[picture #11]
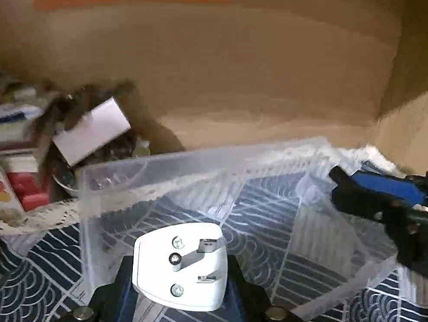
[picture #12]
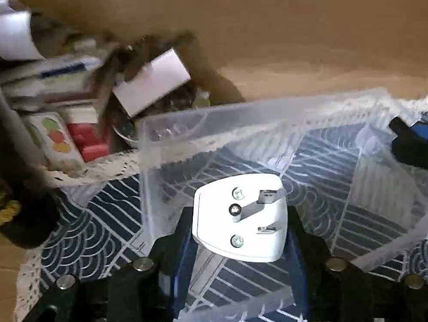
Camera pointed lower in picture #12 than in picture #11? yes
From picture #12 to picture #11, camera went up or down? up
